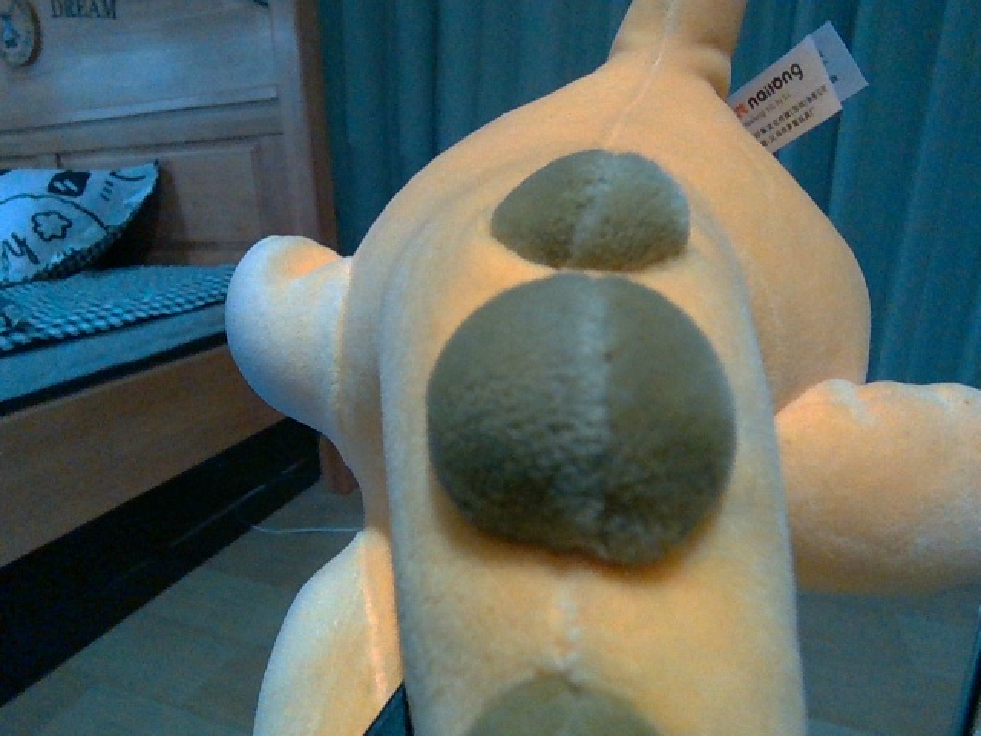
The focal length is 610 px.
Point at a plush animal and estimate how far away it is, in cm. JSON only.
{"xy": [580, 364], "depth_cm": 6.7}
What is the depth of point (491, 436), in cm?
6.8
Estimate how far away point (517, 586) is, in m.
0.07
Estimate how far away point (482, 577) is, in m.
0.07
